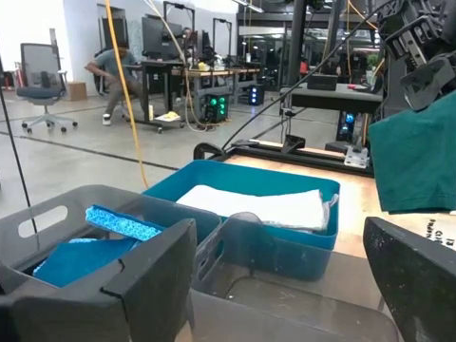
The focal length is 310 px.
To line up with the blue sponge at (123,223), the gripper must shift left.
The blue sponge at (123,223) lies at roughly 28.9 centimeters from the camera.
